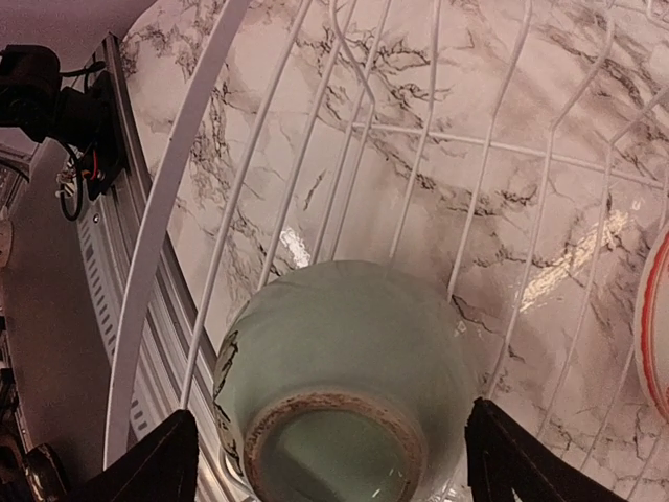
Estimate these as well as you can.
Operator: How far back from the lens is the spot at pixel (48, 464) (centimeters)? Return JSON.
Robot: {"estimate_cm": 31.1}
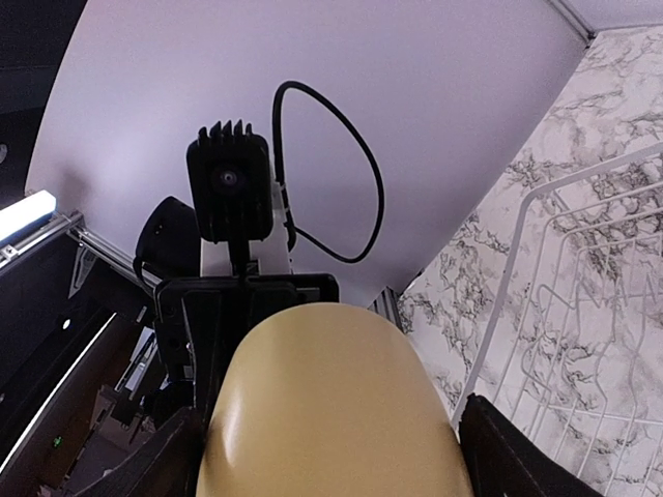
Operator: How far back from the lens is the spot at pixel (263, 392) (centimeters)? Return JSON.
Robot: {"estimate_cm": 8.8}
